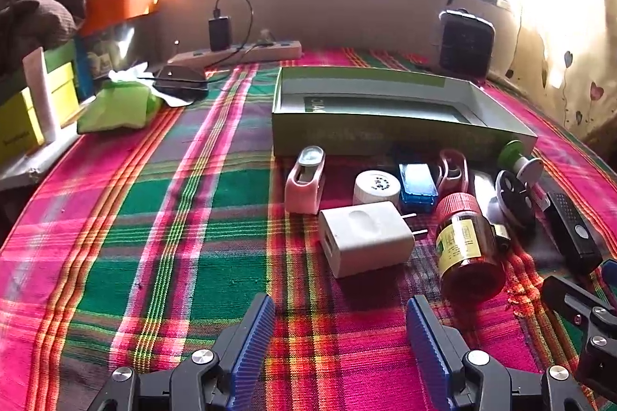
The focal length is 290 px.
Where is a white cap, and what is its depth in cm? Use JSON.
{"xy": [375, 186], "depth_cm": 16.5}
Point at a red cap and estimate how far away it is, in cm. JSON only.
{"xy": [456, 203], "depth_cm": 14.7}
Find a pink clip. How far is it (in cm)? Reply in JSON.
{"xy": [305, 182], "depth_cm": 16.4}
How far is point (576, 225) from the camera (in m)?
0.153
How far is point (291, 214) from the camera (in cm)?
16.8
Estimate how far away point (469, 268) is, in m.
0.115
